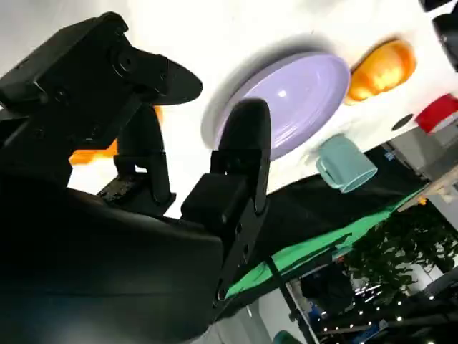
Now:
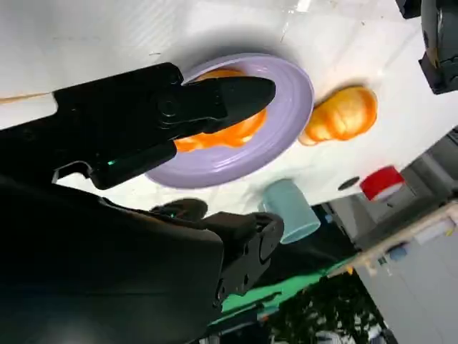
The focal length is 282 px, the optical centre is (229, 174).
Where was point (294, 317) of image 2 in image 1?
[370, 254]
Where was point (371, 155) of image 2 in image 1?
[420, 91]
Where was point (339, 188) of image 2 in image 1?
[393, 129]
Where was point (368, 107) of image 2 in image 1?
[404, 58]
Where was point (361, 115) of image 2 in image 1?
[398, 67]
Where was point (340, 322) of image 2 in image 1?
[420, 252]
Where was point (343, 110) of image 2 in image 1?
[379, 68]
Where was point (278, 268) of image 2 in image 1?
[345, 212]
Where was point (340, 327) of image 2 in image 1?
[421, 257]
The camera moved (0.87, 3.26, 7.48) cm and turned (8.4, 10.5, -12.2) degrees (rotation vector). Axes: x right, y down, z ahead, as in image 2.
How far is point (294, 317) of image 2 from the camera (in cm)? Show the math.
Match in image 1: (370, 254)
Lens distortion: small
Without the rotation = (370, 254) rotated by (-8.4, -10.5, 12.2) degrees = (293, 317)
Disparity in x = 293 - 294 = -1 px, too small to triangulate
Estimated depth ≈ 393.6 cm
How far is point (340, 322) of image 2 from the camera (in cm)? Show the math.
Match in image 1: (420, 252)
Lens distortion: small
Without the rotation = (420, 252) rotated by (-8.4, -10.5, 12.2) degrees = (338, 321)
Disparity in x = 338 - 340 = -2 px, too small to triangulate
Estimated depth ≈ 383.7 cm
